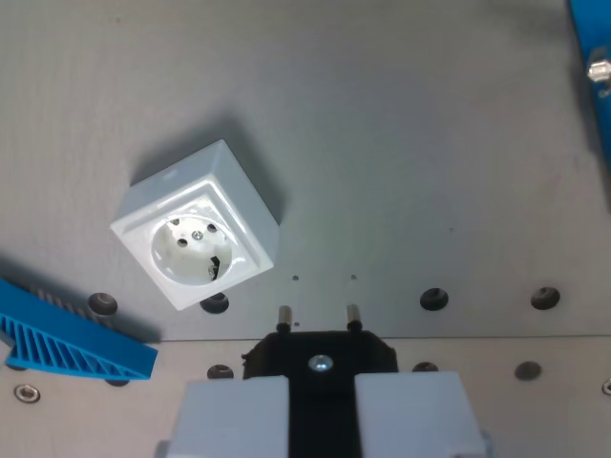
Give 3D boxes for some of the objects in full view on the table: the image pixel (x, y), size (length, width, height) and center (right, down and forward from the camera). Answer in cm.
1. white power socket: [198, 226]; [6.0, 5.9, 5.0]; [-5.4, -0.5, 31.0] cm

